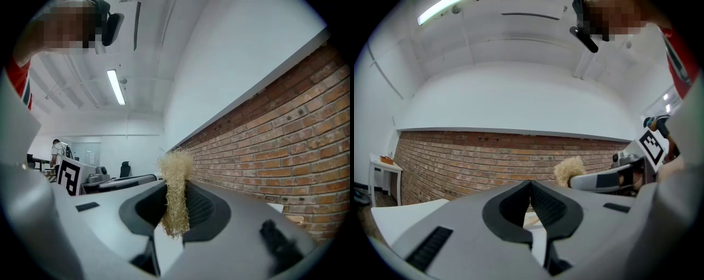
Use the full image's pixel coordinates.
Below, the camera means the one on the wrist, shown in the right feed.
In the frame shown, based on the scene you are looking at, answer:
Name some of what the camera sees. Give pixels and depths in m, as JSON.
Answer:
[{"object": "scrubber", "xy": [569, 171], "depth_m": 0.121}]

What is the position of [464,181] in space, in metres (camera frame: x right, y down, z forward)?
(-0.617, 0.397, 0.616)

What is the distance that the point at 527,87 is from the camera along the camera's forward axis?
995mm

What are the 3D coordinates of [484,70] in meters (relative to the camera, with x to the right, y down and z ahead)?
(-0.799, -1.247, 1.129)

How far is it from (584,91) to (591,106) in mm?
387

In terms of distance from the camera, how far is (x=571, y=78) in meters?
1.31

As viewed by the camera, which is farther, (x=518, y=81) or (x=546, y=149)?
(x=518, y=81)

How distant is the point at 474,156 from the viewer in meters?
0.72

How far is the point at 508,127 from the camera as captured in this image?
28.63 inches

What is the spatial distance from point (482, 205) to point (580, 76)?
2.28 m

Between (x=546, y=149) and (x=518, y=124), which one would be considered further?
(x=546, y=149)

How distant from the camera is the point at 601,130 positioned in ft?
2.85

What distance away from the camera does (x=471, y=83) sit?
3.122 ft

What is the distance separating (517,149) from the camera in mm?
800

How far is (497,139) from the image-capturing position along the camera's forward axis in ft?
2.67

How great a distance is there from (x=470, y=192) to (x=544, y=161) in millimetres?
768

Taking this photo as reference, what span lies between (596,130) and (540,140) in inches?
28.57

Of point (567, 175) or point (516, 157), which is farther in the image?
point (516, 157)
